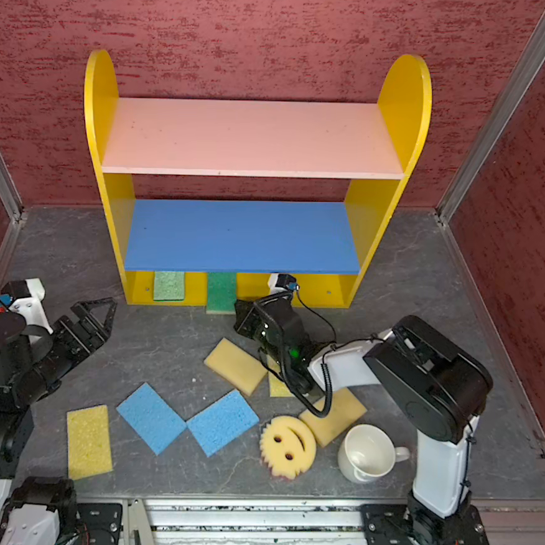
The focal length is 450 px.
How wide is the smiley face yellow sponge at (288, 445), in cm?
10.6
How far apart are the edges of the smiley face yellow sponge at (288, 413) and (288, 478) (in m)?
0.109
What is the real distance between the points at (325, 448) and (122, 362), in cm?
43.4
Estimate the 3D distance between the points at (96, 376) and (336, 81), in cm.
80.9
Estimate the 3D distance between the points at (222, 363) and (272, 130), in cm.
47.5
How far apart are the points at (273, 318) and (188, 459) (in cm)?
32.3
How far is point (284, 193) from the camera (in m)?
1.236
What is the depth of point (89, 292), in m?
1.069
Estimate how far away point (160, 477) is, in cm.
80.7
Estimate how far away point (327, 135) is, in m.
0.791
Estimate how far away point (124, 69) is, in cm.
95.7
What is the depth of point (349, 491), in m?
0.796
